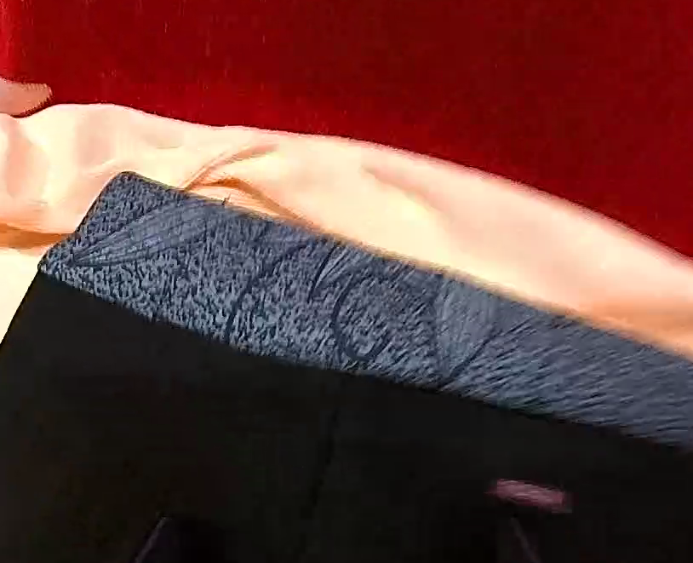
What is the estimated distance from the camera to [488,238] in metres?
0.171

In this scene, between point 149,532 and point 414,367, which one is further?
point 414,367

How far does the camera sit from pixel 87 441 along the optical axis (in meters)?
0.128

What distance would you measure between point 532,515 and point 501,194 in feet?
0.337

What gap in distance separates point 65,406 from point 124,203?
7.0cm

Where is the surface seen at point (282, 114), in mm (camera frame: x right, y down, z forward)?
(-21, -57, 171)

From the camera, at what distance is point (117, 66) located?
16.7 cm

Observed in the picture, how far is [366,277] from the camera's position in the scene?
155 millimetres

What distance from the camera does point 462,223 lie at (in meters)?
0.172

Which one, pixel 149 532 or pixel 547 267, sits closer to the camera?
pixel 149 532

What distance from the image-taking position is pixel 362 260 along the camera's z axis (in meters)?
0.157

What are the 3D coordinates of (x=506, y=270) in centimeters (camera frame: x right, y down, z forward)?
(5.4, -0.5, 17.1)

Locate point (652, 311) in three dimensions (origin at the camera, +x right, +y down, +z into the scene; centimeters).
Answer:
(11.3, 0.7, 16.9)

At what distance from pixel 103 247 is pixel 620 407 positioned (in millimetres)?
172

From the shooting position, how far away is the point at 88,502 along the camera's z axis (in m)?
0.117

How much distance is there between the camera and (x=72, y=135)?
7.15 inches

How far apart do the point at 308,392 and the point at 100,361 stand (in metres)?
0.063

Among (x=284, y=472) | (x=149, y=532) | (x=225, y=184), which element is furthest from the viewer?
(x=225, y=184)

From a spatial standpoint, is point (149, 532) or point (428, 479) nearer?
point (149, 532)

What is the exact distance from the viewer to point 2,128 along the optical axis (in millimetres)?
185

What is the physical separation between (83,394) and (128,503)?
36mm

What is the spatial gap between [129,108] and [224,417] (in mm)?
125

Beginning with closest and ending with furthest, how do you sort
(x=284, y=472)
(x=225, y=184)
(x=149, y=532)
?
(x=149, y=532)
(x=284, y=472)
(x=225, y=184)
